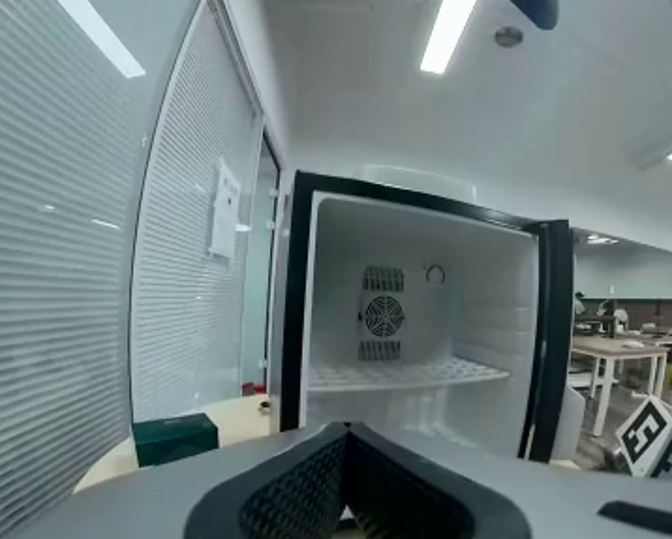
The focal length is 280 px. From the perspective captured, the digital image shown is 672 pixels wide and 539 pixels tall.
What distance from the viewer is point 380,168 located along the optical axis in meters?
0.421

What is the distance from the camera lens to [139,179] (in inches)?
29.98

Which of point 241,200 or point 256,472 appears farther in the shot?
point 241,200

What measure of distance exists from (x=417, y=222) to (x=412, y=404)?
1.330 ft

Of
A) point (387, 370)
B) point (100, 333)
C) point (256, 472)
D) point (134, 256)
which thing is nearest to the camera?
point (256, 472)

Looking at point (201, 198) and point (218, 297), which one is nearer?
point (201, 198)

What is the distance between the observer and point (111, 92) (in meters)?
0.582

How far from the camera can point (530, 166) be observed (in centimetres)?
283.8

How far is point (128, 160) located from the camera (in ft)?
2.304

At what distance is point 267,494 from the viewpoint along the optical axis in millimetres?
62

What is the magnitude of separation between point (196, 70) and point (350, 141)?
6.716 feet

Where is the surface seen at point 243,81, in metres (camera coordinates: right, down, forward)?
(-0.572, -1.158, 1.542)

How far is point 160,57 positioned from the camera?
740 mm

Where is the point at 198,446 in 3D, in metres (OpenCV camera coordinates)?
(-0.256, 0.321, 0.439)

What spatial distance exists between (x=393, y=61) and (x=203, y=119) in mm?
2219

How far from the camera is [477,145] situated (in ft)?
9.350

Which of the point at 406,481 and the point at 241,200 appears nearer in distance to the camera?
the point at 406,481

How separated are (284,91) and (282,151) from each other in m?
0.549

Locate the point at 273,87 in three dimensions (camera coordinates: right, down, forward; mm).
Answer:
(-494, -1428, 2003)

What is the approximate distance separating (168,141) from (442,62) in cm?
201.0

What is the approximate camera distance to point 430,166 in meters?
2.837

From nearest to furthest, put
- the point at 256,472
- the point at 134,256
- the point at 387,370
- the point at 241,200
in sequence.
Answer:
the point at 256,472 < the point at 387,370 < the point at 134,256 < the point at 241,200

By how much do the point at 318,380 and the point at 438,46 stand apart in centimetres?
230.5
